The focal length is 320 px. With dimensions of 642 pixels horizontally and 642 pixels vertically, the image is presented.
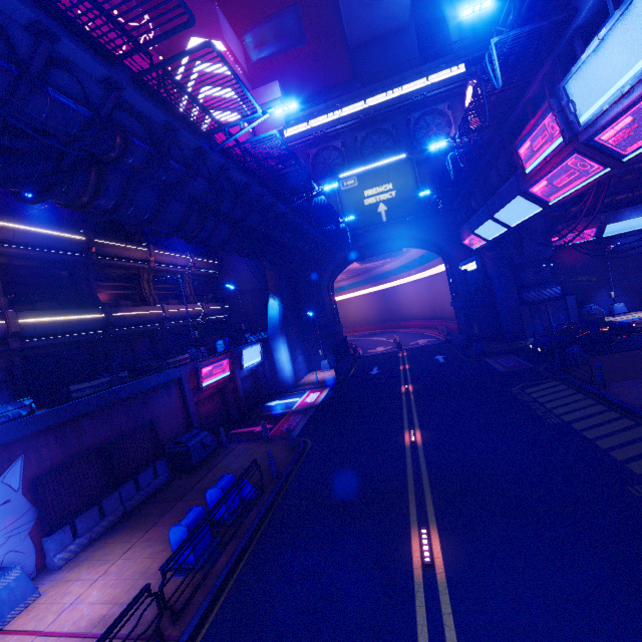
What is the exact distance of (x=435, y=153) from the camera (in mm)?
29594

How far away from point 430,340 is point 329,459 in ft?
90.7

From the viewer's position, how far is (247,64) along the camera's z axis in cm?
4256

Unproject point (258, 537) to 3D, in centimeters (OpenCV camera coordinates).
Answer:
(-185, 638, 947)

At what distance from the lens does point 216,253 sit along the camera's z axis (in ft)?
111

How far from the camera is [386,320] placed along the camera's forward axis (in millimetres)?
60812

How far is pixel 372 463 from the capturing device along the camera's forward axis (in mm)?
12234

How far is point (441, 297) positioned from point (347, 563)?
127 feet

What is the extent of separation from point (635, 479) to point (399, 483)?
6168mm

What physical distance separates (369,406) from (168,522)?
11487 mm

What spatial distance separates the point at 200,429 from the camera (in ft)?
57.8

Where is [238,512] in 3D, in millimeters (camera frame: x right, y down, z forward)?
(-2687, 6204, 10422)

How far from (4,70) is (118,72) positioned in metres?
2.17

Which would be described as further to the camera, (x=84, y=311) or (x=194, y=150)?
(x=84, y=311)

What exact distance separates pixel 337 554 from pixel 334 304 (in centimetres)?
3069

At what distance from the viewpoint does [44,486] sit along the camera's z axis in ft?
34.0

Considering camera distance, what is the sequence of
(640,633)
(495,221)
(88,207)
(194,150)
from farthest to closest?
1. (495,221)
2. (194,150)
3. (88,207)
4. (640,633)

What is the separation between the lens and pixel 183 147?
34.9ft

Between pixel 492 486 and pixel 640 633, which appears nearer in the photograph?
pixel 640 633

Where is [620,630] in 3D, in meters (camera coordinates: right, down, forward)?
(4.85, 5.01, 5.20)

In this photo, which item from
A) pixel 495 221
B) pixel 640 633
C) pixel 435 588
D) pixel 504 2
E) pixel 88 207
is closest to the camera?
pixel 640 633

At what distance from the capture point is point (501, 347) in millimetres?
25594

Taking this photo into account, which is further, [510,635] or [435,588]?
[435,588]
